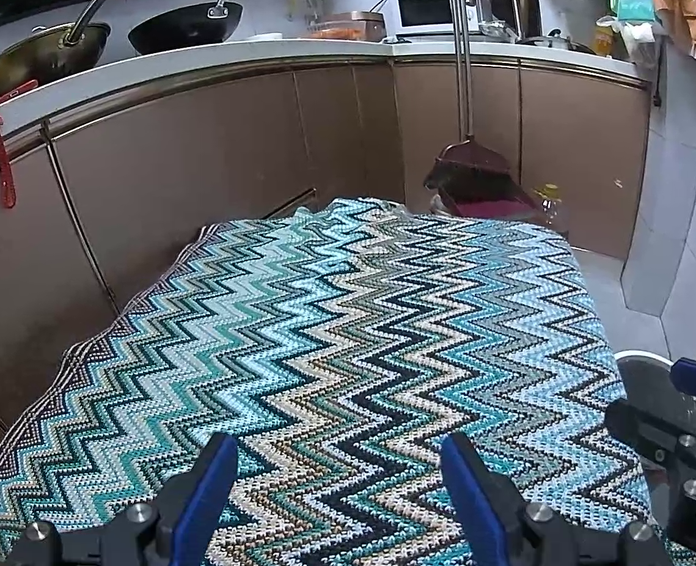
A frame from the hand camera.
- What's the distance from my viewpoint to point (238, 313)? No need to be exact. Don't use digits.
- Forty centimetres
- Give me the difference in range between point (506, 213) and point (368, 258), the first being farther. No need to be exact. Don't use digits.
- Fifty-seven centimetres
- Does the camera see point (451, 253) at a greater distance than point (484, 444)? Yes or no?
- Yes
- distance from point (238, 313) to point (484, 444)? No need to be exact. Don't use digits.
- Twenty-nine centimetres
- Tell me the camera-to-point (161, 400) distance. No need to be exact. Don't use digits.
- Thirty centimetres
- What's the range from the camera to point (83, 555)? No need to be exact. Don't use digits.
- Five centimetres
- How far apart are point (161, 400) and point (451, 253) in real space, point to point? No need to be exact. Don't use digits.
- Thirty-six centimetres
